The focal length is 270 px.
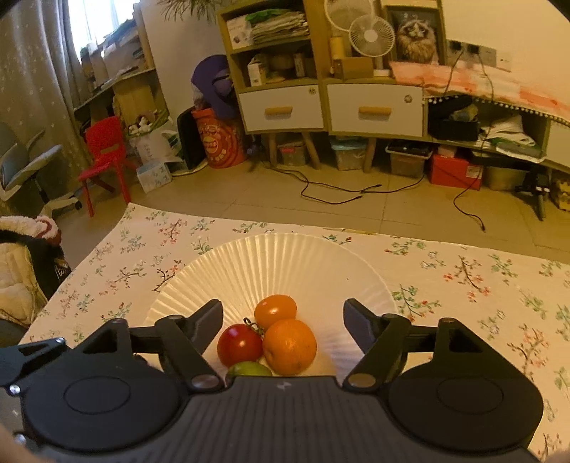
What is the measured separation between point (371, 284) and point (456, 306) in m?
0.093

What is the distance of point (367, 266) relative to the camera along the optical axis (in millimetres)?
217

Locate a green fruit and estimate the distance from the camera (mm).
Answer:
(249,368), 171 mm

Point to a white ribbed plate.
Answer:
(249, 263)

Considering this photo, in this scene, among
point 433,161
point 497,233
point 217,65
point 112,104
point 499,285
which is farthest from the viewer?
point 112,104

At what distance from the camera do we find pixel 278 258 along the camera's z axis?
255 millimetres

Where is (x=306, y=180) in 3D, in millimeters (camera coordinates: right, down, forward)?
(100, -263, 1093)

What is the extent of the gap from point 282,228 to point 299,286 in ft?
0.365

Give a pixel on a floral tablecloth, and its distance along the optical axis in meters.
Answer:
(480, 285), 0.209 meters

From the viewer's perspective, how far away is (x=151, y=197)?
4.206ft

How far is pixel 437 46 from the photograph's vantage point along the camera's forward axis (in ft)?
2.384

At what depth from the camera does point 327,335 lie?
0.203 m

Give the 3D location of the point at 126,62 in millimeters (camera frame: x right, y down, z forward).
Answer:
(-1165, -1338, 1365)

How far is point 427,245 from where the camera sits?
265mm

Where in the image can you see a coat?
[21,278]

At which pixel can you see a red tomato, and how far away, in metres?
(239, 344), 0.187 metres

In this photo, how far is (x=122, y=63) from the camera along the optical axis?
1381 millimetres

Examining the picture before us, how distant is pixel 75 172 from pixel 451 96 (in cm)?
249.6

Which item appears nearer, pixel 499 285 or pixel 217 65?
pixel 499 285

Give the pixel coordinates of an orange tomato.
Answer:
(275, 311)

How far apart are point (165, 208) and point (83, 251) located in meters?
0.493

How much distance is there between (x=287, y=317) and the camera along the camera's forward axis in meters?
0.207

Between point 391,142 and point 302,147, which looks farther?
point 302,147
